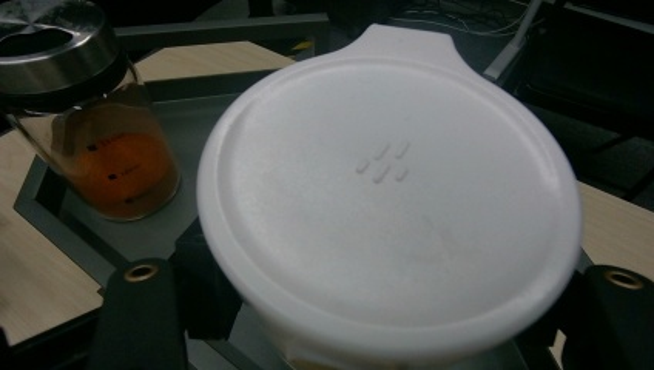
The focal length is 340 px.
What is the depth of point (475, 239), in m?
0.07
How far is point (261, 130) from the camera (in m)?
0.08
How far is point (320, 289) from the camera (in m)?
0.06
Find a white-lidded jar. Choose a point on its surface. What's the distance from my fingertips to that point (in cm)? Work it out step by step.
Where the fingertips would meet: at (353, 204), depth ~ 11.2 cm
White-lidded jar: at (389, 201), depth ~ 7.1 cm
Forward = object depth - fingertip depth = 7.1 - 11.2 = -4.1 cm
Right of the fingertips ~ 0.4 cm
Down from the fingertips ~ -0.3 cm
Distance = sqrt(forward**2 + right**2 + down**2) = sqrt((-4.1)**2 + 0.4**2 + (-0.3)**2) = 4.1 cm
